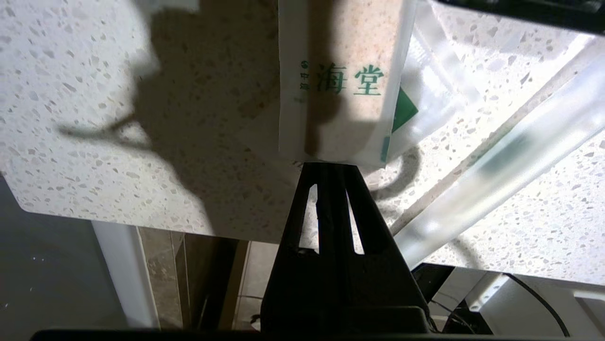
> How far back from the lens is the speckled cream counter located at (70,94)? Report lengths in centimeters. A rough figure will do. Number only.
15
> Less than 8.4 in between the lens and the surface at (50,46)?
yes
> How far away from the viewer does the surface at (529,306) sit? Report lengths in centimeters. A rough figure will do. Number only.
43
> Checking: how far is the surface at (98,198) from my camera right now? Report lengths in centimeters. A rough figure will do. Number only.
19
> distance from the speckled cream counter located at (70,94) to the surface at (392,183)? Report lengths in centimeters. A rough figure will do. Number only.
17
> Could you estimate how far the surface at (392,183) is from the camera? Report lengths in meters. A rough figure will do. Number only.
0.18
